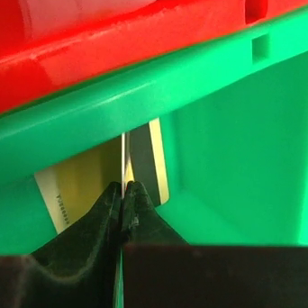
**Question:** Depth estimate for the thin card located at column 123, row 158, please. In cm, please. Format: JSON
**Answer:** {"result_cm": 15.8}

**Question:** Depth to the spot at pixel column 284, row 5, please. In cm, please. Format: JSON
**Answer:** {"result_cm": 9.2}

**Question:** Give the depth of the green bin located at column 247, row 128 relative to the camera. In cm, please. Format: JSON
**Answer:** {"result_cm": 14.5}

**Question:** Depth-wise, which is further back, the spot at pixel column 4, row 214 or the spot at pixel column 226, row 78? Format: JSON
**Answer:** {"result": "spot at pixel column 4, row 214"}

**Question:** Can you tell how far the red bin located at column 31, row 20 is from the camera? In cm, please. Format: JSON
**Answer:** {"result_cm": 7.7}

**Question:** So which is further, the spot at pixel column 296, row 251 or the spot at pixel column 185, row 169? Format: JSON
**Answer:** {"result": "spot at pixel column 185, row 169"}

